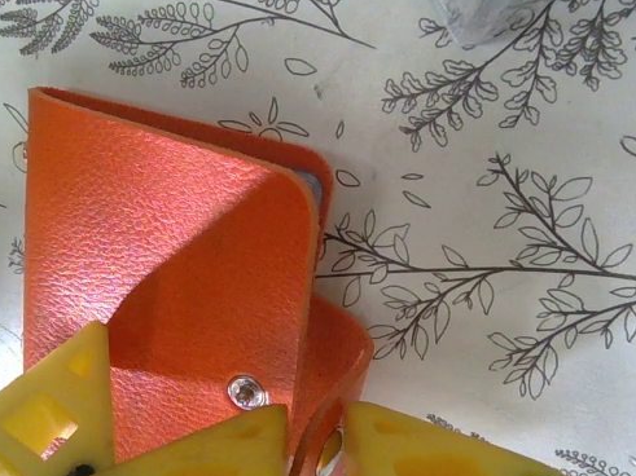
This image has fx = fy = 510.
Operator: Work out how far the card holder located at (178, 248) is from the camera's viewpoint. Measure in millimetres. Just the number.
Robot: 98
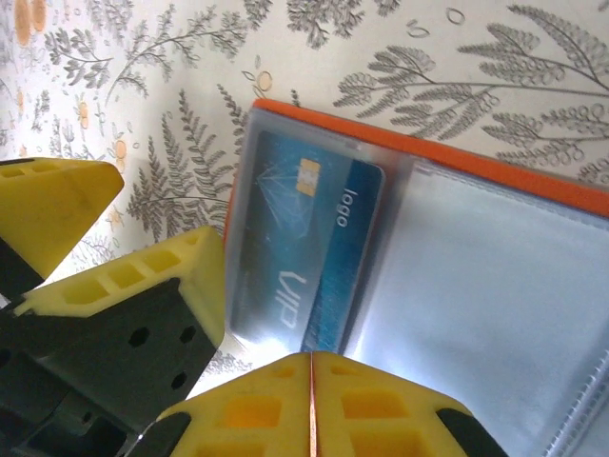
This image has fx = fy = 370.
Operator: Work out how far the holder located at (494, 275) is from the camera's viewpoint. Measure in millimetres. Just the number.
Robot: 94
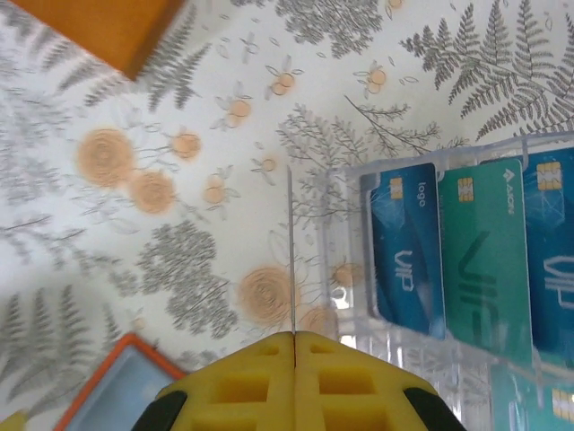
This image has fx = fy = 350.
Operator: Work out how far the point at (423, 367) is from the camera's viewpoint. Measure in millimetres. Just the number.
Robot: 236
